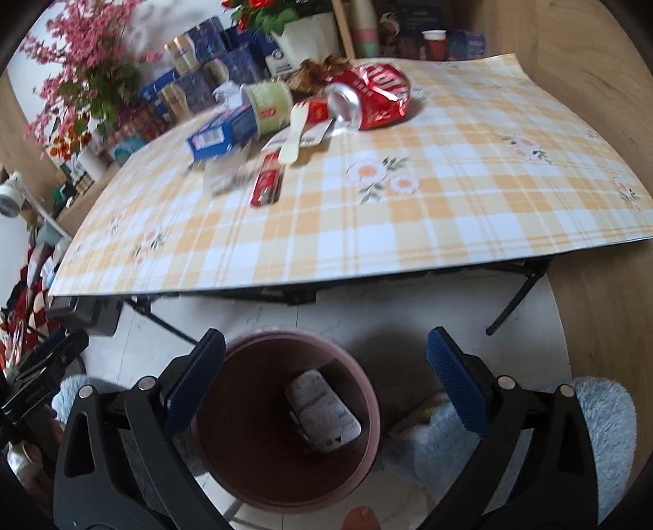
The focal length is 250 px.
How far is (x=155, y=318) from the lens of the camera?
497 mm

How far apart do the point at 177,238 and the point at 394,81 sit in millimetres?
310

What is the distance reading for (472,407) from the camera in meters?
0.062

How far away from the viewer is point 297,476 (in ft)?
1.008

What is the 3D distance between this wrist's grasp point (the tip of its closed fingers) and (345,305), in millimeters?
568

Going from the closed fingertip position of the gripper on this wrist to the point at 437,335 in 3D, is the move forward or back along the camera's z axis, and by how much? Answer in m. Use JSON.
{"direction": "back", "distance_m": 0.030}

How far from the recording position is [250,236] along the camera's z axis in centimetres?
20.9

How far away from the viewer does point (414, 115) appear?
10.65 inches

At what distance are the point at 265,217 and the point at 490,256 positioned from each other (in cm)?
18.4

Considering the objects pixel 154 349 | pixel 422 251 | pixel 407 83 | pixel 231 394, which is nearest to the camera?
pixel 422 251

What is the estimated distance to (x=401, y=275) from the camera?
160mm

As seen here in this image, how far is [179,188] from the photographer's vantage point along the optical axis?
30.5 cm

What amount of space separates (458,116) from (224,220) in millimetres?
311

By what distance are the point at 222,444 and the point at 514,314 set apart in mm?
733

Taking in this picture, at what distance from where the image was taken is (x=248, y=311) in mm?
746

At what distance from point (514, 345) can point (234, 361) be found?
652 mm

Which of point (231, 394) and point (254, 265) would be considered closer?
point (254, 265)

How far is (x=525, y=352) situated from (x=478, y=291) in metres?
0.228

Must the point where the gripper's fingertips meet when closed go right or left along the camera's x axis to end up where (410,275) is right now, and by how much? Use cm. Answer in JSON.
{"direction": "right", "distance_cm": 5.4}

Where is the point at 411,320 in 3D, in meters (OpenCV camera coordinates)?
(0.222, 0.155, 0.621)

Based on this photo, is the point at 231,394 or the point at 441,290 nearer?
the point at 231,394

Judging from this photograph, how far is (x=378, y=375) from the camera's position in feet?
1.852

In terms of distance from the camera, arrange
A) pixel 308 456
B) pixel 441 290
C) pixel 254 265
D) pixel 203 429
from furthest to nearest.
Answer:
pixel 441 290
pixel 308 456
pixel 203 429
pixel 254 265

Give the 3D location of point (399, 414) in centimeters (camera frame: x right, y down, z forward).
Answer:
(17.2, 36.1, 49.8)

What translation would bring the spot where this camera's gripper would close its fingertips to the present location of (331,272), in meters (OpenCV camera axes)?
(0.002, -0.029, 0.040)

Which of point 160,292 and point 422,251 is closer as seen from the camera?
point 422,251

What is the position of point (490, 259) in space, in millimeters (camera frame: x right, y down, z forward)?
(111, -1, 145)
